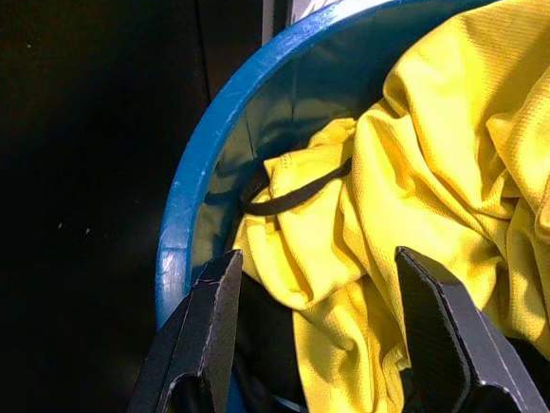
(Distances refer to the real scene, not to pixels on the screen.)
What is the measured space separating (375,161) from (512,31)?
3.47 inches

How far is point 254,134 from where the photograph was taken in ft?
0.684

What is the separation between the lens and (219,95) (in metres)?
0.183

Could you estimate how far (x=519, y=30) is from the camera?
7.17 inches

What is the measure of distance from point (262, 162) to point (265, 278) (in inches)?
3.02

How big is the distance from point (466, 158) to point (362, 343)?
103 mm

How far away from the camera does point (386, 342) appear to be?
18.0 centimetres

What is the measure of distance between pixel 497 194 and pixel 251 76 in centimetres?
12.5

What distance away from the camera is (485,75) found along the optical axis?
0.197 m

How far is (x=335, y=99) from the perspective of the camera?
0.789ft

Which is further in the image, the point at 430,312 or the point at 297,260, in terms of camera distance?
the point at 297,260

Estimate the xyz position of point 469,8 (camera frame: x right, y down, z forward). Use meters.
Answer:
(0.104, -0.106, 0.206)

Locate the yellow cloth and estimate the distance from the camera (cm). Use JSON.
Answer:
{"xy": [422, 176], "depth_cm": 18.5}

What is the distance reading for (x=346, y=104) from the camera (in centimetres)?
25.0

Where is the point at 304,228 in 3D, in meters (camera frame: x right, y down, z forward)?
(0.015, 0.011, 0.198)

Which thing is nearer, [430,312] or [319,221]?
[430,312]

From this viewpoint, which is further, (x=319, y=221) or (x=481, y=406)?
(x=319, y=221)

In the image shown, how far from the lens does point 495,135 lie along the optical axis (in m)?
0.182
